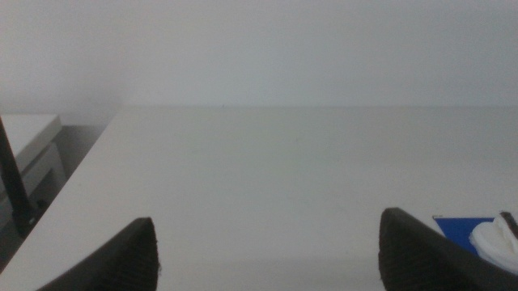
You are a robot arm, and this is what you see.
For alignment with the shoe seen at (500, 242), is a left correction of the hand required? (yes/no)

No

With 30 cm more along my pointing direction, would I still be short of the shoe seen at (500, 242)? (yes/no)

No

